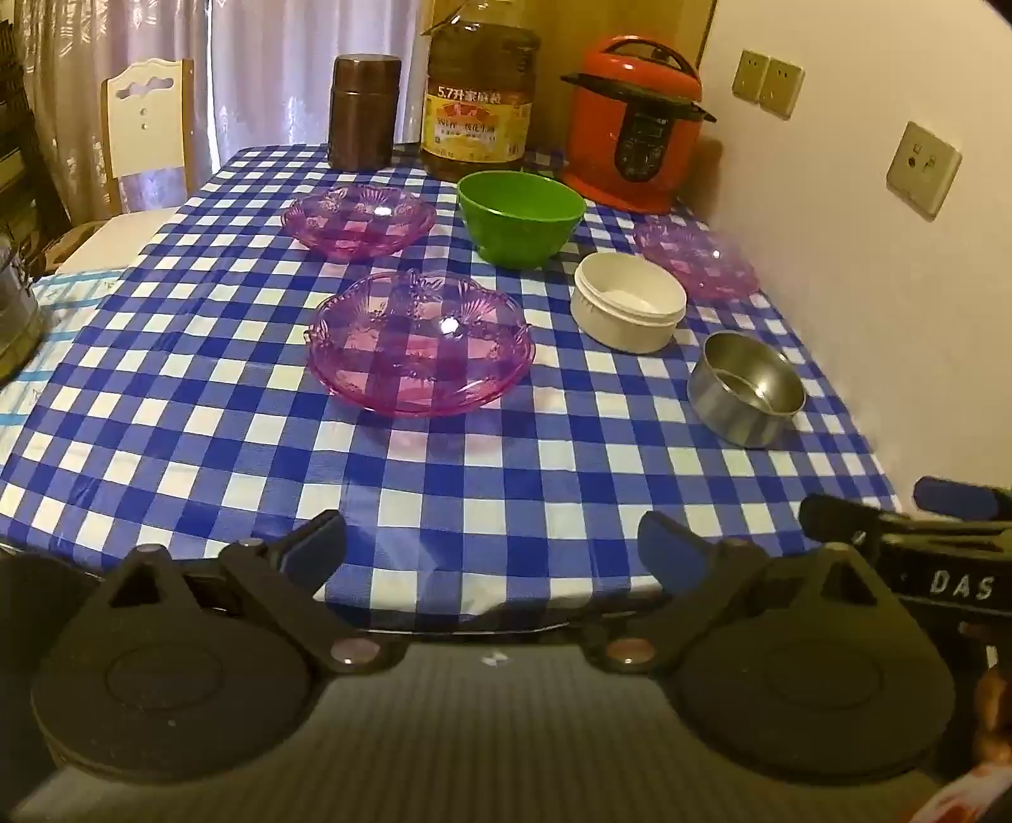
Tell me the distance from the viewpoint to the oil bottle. 0.563 m
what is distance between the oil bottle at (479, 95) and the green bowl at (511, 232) 0.276 m
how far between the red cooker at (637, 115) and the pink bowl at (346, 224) 0.434 m
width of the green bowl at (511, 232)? 0.119 m
